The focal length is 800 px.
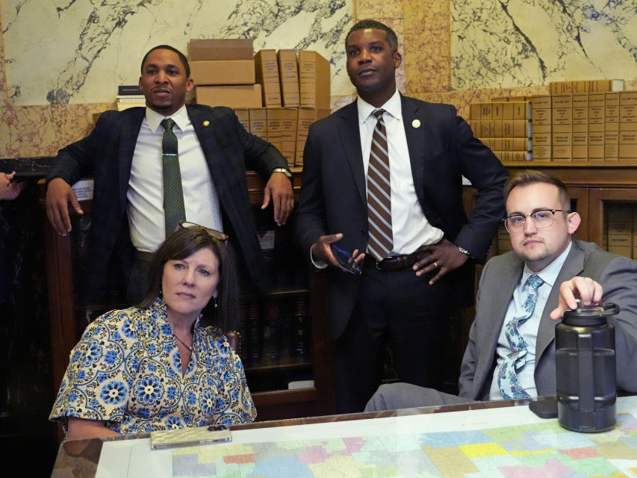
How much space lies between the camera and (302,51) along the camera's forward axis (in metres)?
4.06

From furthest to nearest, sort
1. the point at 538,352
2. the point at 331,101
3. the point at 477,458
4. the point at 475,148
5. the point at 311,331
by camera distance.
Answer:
the point at 331,101, the point at 311,331, the point at 475,148, the point at 538,352, the point at 477,458

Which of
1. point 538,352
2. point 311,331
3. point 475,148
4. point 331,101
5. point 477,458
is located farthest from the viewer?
point 331,101

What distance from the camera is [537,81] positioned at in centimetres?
420

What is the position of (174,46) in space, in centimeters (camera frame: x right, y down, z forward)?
(-78, -104, 435)

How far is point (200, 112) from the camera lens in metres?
3.37

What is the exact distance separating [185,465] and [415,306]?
5.27ft

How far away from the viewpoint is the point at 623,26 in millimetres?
3919

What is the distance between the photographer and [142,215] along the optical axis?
3272 millimetres

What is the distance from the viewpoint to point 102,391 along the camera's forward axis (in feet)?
6.86

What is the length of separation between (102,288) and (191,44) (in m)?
1.27

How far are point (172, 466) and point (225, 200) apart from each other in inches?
72.4

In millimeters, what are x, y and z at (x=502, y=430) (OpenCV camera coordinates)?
(387, 404, 1684)

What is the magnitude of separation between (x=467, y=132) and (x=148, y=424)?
5.54 ft

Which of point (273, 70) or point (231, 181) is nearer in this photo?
point (231, 181)

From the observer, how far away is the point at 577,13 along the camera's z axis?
4.05 m

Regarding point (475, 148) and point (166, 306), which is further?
point (475, 148)

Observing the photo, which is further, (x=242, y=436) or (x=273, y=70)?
(x=273, y=70)

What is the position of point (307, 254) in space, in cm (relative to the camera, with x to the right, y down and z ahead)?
(-4, 6, 315)

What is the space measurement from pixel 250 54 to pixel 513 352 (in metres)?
2.22

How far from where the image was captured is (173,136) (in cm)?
330

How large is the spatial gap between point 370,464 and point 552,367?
800 millimetres

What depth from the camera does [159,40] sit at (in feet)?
14.3
